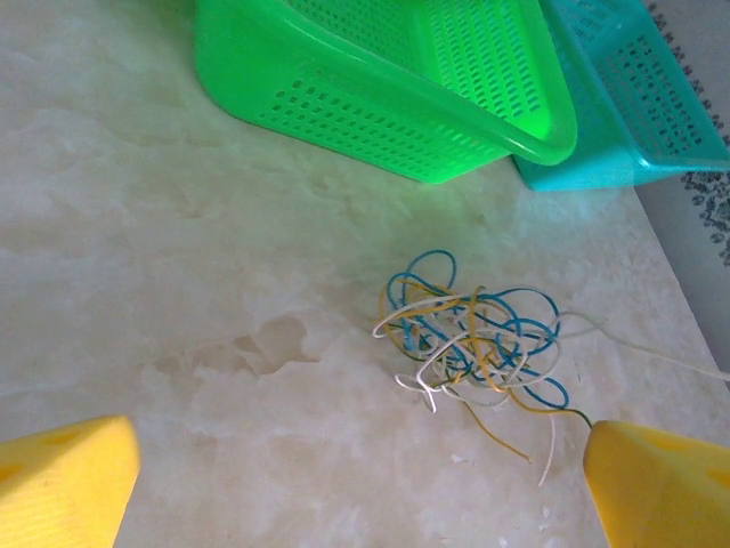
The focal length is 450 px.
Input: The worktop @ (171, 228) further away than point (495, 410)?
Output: no
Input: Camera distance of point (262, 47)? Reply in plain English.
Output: In camera coordinates, point (262, 47) has a depth of 19.9 centimeters.
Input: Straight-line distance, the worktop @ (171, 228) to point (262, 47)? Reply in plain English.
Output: From the worktop @ (171, 228) to point (262, 47) it is 9.3 centimeters.
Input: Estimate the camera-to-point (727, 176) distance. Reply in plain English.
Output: Looking through the camera, point (727, 176) is about 60.4 centimeters away.
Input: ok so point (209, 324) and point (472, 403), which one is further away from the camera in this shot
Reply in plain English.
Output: When point (209, 324) and point (472, 403) are compared by camera distance, the farther is point (472, 403).
